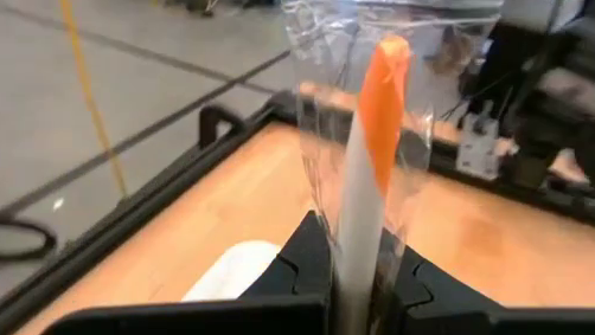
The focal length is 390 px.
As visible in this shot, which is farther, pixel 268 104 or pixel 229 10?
pixel 229 10

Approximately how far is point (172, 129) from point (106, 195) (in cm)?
63.2

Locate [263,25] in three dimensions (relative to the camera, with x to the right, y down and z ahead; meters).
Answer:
(-0.367, -1.548, 4.134)

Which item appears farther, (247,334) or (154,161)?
(154,161)

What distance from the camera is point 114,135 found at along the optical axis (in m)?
2.08

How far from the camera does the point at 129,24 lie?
3.65 metres

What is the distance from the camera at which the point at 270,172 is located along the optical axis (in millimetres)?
487

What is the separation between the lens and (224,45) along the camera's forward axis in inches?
136.21

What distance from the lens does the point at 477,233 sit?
1.424ft

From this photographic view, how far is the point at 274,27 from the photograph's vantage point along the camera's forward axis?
4092mm

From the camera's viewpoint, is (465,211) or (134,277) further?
(465,211)

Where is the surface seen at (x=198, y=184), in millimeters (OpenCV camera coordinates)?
(-116, 19, 451)

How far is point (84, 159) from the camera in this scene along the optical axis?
6.128 feet

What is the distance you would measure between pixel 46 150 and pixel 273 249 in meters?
2.03

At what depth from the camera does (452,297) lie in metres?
0.06

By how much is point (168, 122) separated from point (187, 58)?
1078 millimetres

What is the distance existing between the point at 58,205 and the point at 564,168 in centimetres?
174.0
